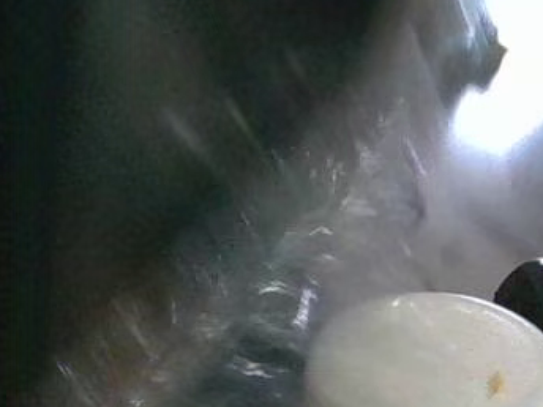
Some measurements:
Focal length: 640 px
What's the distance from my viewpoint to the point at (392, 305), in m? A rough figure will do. 0.06m.
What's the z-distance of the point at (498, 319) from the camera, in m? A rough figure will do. 0.06m.
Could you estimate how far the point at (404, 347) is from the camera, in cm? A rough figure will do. 6cm.
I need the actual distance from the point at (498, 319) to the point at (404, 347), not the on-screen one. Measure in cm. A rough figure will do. 1cm.
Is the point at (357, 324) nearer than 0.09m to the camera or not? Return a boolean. True
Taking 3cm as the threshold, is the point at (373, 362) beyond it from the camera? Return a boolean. True
